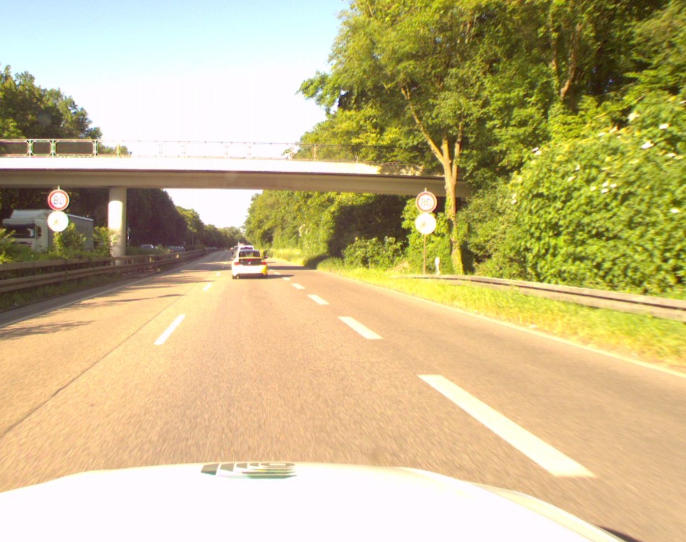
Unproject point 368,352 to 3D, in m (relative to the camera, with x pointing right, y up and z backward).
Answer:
(0.30, -1.18, -8.76)

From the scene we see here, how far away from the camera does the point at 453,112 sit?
74.4 ft

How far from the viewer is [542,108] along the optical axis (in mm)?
22348

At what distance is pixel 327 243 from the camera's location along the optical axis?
150 ft

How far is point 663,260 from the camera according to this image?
1292 cm

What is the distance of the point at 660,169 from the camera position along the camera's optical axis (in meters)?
13.0

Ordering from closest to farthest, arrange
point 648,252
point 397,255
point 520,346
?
point 520,346, point 648,252, point 397,255

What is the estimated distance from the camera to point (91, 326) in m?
10.9

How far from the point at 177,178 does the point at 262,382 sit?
27013 mm

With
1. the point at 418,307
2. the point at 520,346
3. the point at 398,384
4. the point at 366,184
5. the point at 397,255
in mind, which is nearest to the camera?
the point at 398,384

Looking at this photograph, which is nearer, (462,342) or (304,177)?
(462,342)

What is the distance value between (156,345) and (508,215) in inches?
549

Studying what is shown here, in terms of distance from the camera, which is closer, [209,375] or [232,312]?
[209,375]

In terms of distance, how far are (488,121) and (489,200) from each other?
2.95 metres

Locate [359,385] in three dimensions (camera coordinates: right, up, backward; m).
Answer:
(0.12, -1.26, -6.61)

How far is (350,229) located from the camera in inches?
1526

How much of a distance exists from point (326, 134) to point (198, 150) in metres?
22.9

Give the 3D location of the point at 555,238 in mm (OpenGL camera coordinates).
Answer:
(5258, 864, -15969)

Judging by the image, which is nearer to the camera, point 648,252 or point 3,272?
point 648,252

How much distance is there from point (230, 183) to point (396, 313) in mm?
20460

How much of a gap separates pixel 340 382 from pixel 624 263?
856 cm

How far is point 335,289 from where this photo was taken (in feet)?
70.2

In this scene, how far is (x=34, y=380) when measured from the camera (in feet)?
20.8
